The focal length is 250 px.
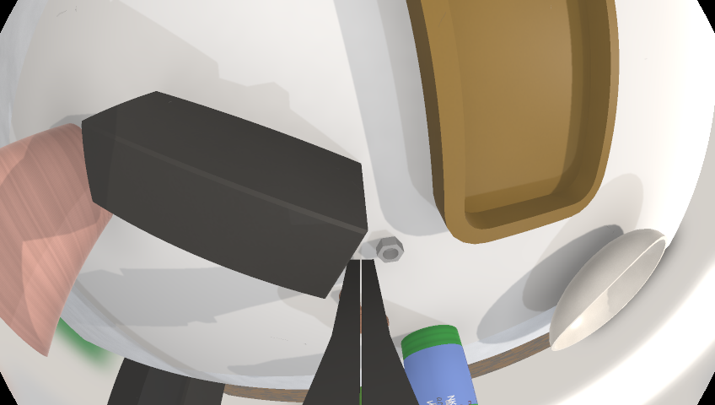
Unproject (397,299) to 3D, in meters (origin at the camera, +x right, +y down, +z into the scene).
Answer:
(0.021, 0.052, 0.123)

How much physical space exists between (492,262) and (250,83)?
131mm

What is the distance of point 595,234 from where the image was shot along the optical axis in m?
0.108

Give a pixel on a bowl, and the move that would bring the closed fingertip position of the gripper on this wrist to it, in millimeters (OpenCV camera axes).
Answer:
(600, 281), offset (141, 17, -14)

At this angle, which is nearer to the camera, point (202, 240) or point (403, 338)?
point (202, 240)

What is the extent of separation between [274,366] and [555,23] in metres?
0.291

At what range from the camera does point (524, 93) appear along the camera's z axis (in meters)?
0.064

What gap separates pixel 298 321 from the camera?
0.438 ft

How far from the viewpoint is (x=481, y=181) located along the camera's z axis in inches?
3.22

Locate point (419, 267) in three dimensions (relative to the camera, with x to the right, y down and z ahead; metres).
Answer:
(0.029, 0.030, 0.109)

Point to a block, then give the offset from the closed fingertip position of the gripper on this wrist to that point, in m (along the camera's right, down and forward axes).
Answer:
(228,190), offset (-0.027, -0.032, -0.058)

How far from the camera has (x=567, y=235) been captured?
105 millimetres

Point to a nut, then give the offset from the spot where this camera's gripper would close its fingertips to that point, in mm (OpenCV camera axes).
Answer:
(392,253), offset (13, -8, -1)

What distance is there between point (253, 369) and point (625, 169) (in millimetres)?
342

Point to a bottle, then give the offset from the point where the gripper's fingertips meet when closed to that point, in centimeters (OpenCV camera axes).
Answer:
(438, 366), offset (4.6, 6.8, 1.6)

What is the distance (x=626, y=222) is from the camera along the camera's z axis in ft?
0.346

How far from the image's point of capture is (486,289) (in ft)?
0.408

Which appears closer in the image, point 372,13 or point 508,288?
point 372,13

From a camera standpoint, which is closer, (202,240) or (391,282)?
(202,240)

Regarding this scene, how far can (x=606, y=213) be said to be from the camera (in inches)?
3.89

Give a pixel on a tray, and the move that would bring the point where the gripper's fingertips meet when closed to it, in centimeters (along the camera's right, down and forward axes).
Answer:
(516, 109), offset (5.2, -6.1, -3.5)

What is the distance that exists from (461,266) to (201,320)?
0.580 feet
